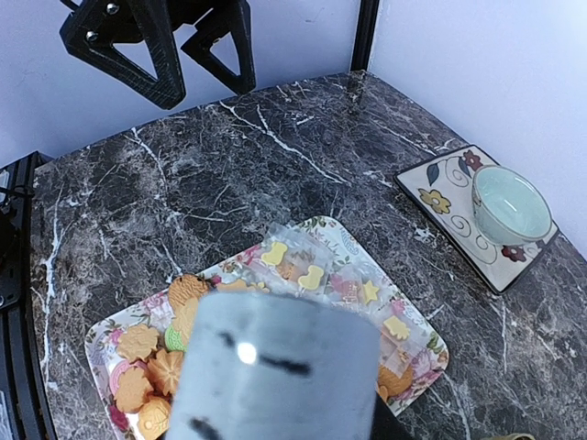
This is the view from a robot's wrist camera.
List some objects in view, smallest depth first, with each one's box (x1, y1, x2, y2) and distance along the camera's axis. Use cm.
- brown cookie: [138, 397, 171, 440]; 20.5 cm
- brown cookie: [115, 367, 153, 413]; 21.1 cm
- brown cookie: [148, 349, 183, 396]; 23.1 cm
- pink cookie: [109, 360, 147, 395]; 23.6 cm
- brown cookie: [377, 365, 414, 402]; 23.8 cm
- brown cookie: [116, 324, 160, 362]; 24.7 cm
- brown cookie: [172, 298, 199, 346]; 25.2 cm
- green cookie: [164, 325, 187, 352]; 25.6 cm
- floral tray: [85, 216, 449, 440]; 25.7 cm
- brown cookie: [168, 274, 210, 314]; 28.0 cm
- light green bowl: [472, 165, 552, 246]; 33.5 cm
- floral tray: [395, 146, 559, 293]; 40.3 cm

